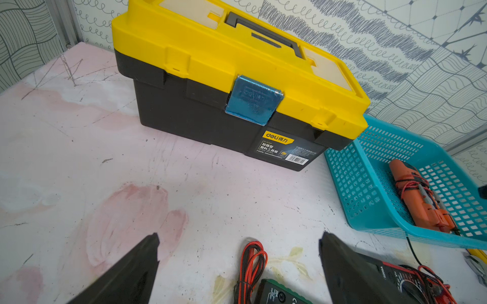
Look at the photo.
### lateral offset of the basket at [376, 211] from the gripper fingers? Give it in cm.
21.8cm to the right

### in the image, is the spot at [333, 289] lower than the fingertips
yes

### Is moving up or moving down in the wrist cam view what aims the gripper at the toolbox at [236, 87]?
up

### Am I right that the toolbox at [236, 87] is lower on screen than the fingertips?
no

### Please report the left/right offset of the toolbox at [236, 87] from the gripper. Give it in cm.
0.5cm to the left

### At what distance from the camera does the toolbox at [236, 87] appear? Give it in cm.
approximately 21.6cm

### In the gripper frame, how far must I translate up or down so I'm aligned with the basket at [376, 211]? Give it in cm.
12.1cm down

